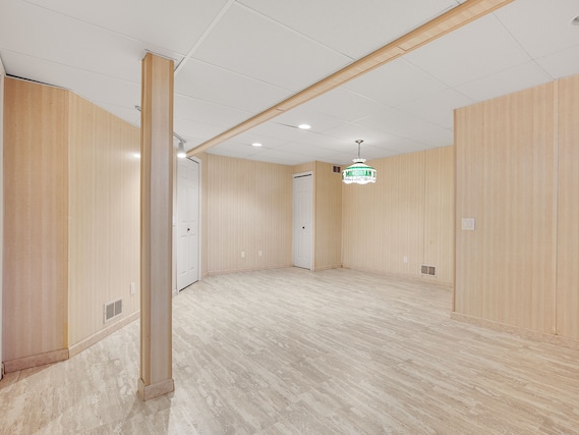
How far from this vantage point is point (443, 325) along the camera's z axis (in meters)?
3.60

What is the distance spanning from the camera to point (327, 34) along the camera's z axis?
2.14m

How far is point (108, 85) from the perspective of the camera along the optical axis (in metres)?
2.86

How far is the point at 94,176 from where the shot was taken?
10.3ft

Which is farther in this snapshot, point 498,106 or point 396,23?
point 498,106

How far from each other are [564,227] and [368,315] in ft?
7.75

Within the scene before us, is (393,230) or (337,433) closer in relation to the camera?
(337,433)

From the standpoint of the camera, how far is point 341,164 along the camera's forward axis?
7.66m

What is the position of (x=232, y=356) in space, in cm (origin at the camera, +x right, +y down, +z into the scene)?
(-55, 134, 283)

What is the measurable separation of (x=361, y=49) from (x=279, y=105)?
1332 mm

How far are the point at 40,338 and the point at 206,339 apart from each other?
148 centimetres

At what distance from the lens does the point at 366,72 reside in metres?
2.66

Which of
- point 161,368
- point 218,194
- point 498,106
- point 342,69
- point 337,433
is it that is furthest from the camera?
point 218,194

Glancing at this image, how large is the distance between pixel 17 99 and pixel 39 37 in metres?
0.85

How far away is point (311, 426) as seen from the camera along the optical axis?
73.7 inches

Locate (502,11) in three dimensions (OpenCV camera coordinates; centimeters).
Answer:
(141, -136, 192)

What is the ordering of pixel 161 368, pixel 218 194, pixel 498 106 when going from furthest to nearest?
1. pixel 218 194
2. pixel 498 106
3. pixel 161 368

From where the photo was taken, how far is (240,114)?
3859mm

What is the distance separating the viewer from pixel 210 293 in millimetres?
5051

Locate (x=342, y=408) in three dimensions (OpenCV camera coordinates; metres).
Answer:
(0.37, 1.34, 2.05)

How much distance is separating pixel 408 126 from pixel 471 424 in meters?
3.76

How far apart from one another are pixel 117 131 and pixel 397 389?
4.00 metres
